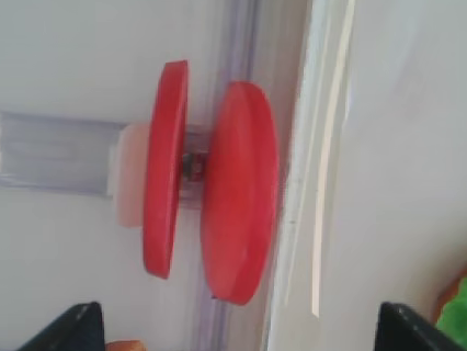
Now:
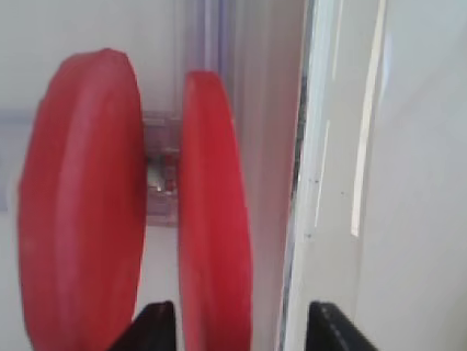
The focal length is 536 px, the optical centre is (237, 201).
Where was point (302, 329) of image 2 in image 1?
[285, 299]
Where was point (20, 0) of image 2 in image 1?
[109, 46]
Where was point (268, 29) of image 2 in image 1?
[271, 74]
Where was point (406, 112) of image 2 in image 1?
[360, 136]
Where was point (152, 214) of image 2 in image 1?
[182, 199]
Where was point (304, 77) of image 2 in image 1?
[293, 107]
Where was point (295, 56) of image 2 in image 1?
[288, 93]
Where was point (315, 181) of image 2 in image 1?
[298, 181]
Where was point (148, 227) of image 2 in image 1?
[177, 211]
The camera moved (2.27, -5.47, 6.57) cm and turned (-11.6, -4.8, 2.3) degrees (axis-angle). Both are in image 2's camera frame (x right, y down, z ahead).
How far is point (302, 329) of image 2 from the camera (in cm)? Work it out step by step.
In image 1: (285, 299)
Lens distortion: small
With the camera's turn undone = (285, 299) rotated by (11.6, 4.8, -2.3) degrees = (331, 187)
Parallax in y = 187 - 329 = -142 px
Pixels from centre = 187 - 201 = -14 px
Depth = (focal length * move down - pixels from centre * move ahead) / parallax = (536 * (-5.47) - (-14) * 6.57) / (-142) = (-2931.92 - (-91.98)) / (-142) = -2839.94 / (-142) = 20.0 cm
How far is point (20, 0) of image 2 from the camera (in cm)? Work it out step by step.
In image 1: (109, 46)
Lens distortion: small
With the camera's turn undone = (109, 46) rotated by (11.6, 4.8, -2.3) degrees = (138, -72)
Parallax in x = 138 - 20 = 118 px
Pixels from centre = 138 - 237 = -99 px
Depth = (focal length * move right - pixels from centre * move ahead) / parallax = (536 * 2.27 - (-99) * 6.57) / 118 = (1216.72 - (-650.43)) / 118 = 1867.15 / 118 = 15.8 cm
